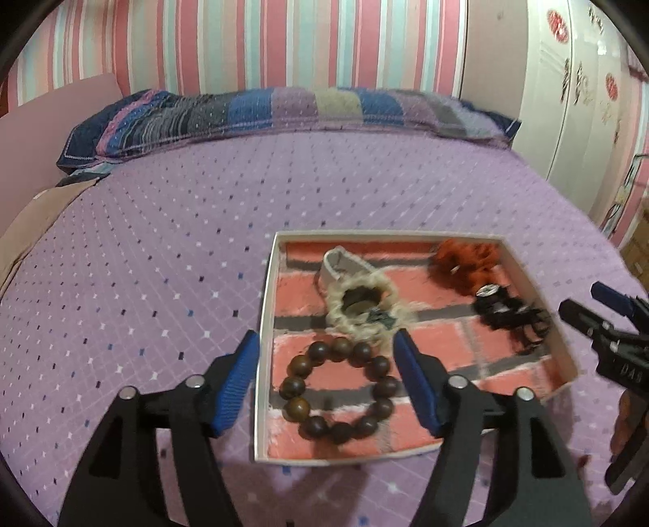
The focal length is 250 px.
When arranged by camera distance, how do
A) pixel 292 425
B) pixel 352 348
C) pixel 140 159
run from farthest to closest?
1. pixel 140 159
2. pixel 352 348
3. pixel 292 425

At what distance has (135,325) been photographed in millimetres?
224

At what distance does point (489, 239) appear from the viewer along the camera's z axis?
310 millimetres

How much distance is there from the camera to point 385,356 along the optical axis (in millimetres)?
210

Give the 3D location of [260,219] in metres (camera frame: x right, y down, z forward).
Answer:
(-0.098, -0.071, 0.369)

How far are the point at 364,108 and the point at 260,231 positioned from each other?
2.382 feet

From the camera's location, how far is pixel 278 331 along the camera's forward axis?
9.16 inches

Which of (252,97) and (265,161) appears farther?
(252,97)

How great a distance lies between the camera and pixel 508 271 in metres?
0.29

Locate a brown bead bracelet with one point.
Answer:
(339, 392)

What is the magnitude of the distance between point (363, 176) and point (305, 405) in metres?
0.45

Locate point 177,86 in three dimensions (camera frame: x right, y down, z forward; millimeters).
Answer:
(-908, -1110, 1040)

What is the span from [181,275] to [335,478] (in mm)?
283

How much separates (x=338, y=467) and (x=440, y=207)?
428 millimetres

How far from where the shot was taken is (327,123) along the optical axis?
2.562ft

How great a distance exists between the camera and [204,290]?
267 millimetres

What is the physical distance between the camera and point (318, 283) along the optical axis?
279 mm

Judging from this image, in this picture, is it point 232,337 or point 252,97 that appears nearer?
point 232,337
